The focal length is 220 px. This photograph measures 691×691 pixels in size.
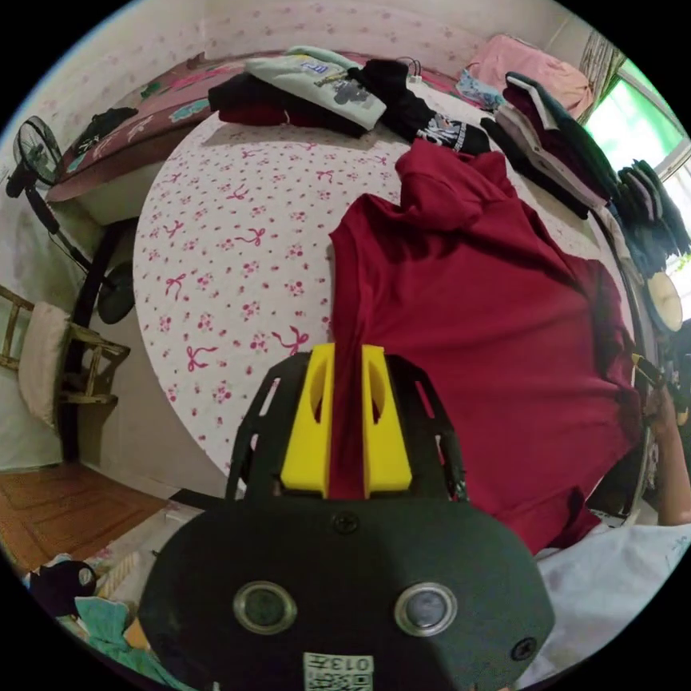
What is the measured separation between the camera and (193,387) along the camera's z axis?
188mm

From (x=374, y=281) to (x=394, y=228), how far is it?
0.261 feet

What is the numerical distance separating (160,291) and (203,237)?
3.25 inches

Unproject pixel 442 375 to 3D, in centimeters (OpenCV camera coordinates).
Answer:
(10.4, 3.2, 22.4)

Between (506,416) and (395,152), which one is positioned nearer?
(506,416)

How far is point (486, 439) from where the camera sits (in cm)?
20.9

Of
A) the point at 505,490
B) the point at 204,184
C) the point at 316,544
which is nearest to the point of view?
the point at 316,544

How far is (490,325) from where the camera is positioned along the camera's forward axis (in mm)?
223

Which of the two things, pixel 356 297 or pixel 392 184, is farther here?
pixel 392 184

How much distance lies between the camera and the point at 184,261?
0.706 ft

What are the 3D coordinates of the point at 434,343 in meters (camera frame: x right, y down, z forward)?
(0.092, -0.002, 0.221)

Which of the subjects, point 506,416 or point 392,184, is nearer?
point 506,416

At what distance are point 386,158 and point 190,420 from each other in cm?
45.8

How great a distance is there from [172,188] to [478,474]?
0.576 m

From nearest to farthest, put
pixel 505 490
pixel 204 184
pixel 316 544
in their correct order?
1. pixel 316 544
2. pixel 505 490
3. pixel 204 184

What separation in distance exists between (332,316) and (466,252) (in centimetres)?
19.7

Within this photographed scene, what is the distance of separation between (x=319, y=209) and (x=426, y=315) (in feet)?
0.599

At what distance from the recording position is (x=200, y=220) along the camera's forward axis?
0.230 m

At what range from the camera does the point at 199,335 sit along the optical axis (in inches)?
7.86

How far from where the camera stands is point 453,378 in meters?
0.224

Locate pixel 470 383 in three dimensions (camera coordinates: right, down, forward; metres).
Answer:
(0.136, 0.041, 0.221)

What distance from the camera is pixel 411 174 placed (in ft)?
0.608

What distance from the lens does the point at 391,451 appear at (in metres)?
0.068
